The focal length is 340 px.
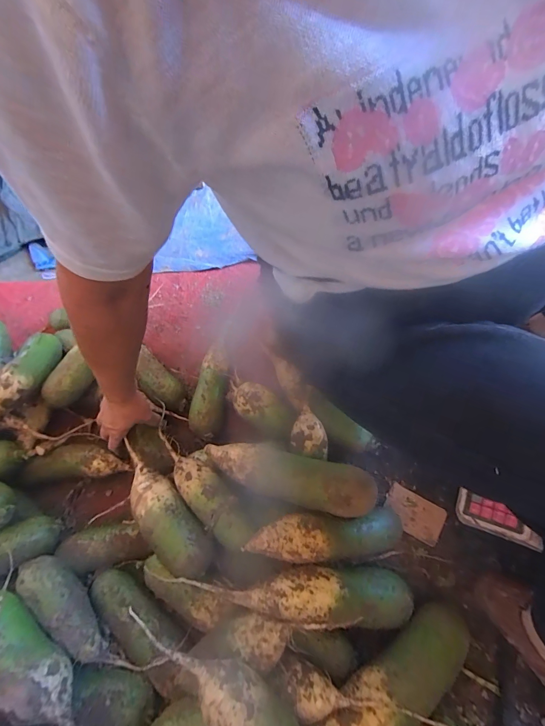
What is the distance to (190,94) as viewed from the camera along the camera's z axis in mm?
144

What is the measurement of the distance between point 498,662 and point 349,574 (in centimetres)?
25.4

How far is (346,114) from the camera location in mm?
148

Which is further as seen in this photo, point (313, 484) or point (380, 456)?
point (380, 456)

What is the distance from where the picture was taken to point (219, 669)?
1.126 ft

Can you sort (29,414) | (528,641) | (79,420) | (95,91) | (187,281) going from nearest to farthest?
(95,91), (528,641), (29,414), (79,420), (187,281)

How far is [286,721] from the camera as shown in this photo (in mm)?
337

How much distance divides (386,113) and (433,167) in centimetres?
3.7

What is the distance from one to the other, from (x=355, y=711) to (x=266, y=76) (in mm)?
577

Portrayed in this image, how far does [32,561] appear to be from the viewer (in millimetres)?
453

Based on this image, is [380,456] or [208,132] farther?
[380,456]

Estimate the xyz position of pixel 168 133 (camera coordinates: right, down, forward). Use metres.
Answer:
(-0.050, -0.111, 0.162)

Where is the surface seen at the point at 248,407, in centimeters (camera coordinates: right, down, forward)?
(-4.2, 7.5, 57.1)

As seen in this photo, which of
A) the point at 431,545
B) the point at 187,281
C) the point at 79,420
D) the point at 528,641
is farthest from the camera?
the point at 187,281

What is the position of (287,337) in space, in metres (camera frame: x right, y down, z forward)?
(0.028, -0.047, 0.617)

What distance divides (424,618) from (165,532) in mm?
369

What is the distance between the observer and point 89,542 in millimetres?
503

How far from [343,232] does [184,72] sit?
11.1cm

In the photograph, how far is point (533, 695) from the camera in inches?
17.97

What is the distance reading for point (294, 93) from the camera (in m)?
0.143

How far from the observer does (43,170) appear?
0.593 ft

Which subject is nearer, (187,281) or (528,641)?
(528,641)

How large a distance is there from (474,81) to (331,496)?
1.430 ft
